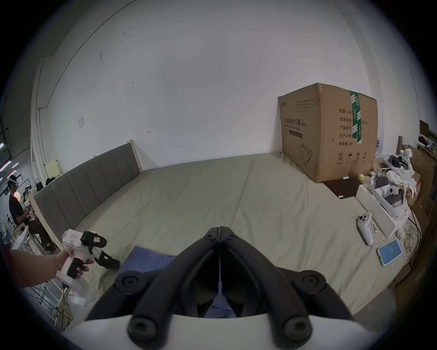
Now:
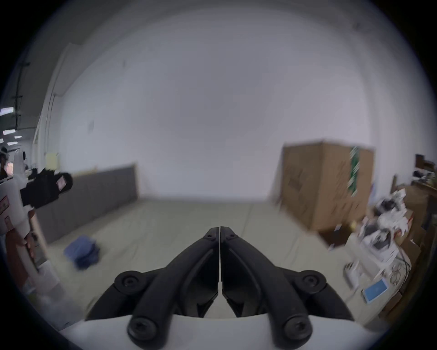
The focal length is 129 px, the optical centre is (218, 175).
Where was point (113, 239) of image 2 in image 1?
[118, 217]
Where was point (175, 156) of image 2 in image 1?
[168, 124]
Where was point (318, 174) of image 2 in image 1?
[318, 119]
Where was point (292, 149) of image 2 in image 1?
[287, 98]
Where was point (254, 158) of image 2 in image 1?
[249, 113]
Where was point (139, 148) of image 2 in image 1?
[132, 125]
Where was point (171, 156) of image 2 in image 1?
[165, 125]
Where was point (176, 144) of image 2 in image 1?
[166, 112]
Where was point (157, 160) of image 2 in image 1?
[151, 133]
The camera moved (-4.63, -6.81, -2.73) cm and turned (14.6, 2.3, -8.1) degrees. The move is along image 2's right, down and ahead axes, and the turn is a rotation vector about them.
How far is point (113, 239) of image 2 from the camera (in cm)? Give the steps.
Same point in image 1: (118, 217)
Lens distortion: too large to triangulate
Depth by eye ≈ 52.2 cm
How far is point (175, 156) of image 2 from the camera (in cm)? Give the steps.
Same point in image 1: (168, 124)
Lens distortion: too large to triangulate
Depth by eye ≈ 121.6 cm
